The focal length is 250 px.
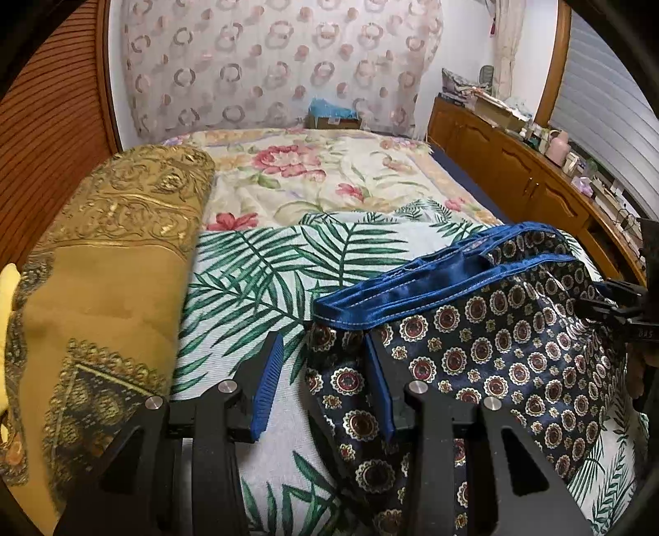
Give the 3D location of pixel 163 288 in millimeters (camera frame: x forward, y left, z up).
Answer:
(97, 70, -4)

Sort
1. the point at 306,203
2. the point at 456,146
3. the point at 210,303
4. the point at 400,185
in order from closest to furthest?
the point at 210,303 < the point at 306,203 < the point at 400,185 < the point at 456,146

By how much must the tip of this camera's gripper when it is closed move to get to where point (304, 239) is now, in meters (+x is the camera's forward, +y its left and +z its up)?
(0.048, 0.013, 0.063)

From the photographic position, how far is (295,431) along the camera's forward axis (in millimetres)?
101

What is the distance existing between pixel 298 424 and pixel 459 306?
4.08 inches

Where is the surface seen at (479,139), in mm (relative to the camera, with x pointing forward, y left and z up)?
(1264, -1032, 928)

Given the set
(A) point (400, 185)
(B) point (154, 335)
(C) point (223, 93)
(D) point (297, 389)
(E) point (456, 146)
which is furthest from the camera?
(E) point (456, 146)

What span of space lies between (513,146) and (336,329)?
163.9 cm

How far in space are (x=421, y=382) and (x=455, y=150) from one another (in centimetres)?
196.6

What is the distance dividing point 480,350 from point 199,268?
181 mm

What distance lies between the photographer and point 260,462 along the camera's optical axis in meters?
0.090

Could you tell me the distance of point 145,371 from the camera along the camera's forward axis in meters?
0.072

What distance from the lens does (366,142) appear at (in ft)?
3.346

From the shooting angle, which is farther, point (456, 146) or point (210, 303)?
point (456, 146)

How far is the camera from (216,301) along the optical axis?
140mm

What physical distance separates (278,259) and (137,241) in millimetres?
90

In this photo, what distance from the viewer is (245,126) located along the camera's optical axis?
1.481 m

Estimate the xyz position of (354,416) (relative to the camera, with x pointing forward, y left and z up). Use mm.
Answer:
(97, -14, -58)

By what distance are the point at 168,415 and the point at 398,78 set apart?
2090mm

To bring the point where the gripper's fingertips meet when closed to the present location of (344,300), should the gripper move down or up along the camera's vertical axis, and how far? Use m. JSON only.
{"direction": "up", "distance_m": 0.025}

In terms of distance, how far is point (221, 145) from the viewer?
874mm

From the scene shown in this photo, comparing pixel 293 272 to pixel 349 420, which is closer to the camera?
pixel 349 420

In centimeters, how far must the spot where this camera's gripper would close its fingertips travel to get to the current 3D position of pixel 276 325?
2.8

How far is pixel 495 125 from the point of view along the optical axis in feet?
3.671

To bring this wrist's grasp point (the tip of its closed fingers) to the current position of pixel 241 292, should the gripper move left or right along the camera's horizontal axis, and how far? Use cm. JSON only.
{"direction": "left", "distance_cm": 4.8}

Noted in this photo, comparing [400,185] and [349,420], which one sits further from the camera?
[400,185]

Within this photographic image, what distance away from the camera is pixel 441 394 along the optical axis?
7.0 cm
